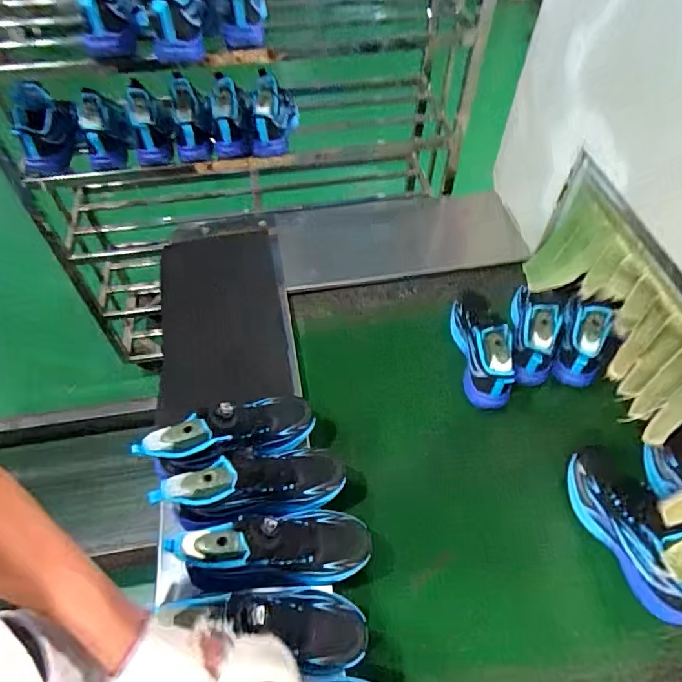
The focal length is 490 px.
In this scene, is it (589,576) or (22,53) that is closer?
(589,576)

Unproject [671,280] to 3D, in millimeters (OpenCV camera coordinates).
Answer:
(485, -89, 718)

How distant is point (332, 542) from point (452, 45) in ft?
3.514

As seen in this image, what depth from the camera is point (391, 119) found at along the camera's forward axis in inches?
47.25

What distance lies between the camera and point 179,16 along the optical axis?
2.669 ft

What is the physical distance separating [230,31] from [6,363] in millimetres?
1397

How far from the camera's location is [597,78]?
0.885 m

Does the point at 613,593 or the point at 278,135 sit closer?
the point at 613,593

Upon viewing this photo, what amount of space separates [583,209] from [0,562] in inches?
37.58

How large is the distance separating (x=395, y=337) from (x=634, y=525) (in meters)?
0.517

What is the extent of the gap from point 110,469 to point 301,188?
2.989 feet

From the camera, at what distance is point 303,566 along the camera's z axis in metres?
0.626

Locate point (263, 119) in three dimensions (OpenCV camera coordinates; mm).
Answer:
(-159, -452, 1001)

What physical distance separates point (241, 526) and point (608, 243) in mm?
714

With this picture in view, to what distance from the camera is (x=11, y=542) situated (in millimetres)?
392

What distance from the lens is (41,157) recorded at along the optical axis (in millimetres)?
1025

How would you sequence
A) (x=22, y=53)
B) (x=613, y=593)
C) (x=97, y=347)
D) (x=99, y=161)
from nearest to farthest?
(x=613, y=593)
(x=22, y=53)
(x=99, y=161)
(x=97, y=347)

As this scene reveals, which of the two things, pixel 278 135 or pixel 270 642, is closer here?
pixel 270 642

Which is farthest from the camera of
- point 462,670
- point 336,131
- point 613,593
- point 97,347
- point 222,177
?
point 97,347

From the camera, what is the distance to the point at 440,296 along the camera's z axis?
0.984 m

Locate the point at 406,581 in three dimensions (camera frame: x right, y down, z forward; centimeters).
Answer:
(9.7, 35.4, 72.2)

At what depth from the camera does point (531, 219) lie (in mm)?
1204

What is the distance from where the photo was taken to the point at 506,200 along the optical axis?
1.199 m
